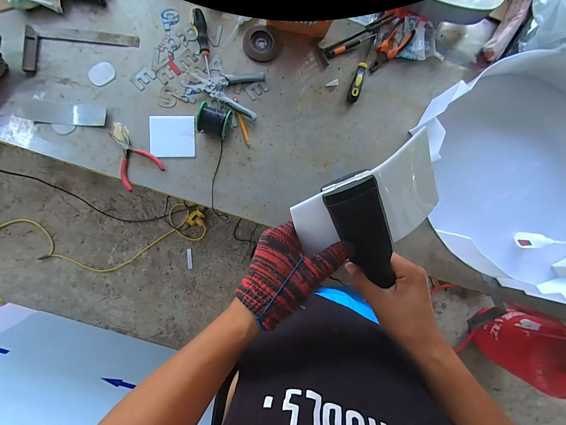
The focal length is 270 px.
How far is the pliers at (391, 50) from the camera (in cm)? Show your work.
Opposite edges: (403, 24), (369, 68)
True size parallel to the image plane ≈ 15.1 cm
Size in the image = √((403 - 369)² + (68 - 24)²) = 56 px
Distance = focal length · true size / size in the image = 270 · 15.1 / 56 = 72.8 cm
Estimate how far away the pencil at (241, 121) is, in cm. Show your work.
Opposite edges: (233, 97), (248, 146)
True size parallel to the image plane ≈ 13.0 cm
Size in the image = √((248 - 233)² + (146 - 97)²) = 51 px
Distance = focal length · true size / size in the image = 270 · 13.0 / 51 = 68.8 cm
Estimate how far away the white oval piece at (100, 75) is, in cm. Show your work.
Opposite edges: (90, 81), (112, 66)
True size parallel to the image plane ≈ 6.5 cm
Size in the image = √((112 - 90)² + (81 - 66)²) = 27 px
Distance = focal length · true size / size in the image = 270 · 6.5 / 27 = 65.0 cm
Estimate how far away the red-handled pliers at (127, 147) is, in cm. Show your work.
Opposite edges: (115, 122), (130, 192)
True size parallel to the image plane ≈ 17.1 cm
Size in the image = √((130 - 115)² + (192 - 122)²) = 72 px
Distance = focal length · true size / size in the image = 270 · 17.1 / 72 = 64.1 cm
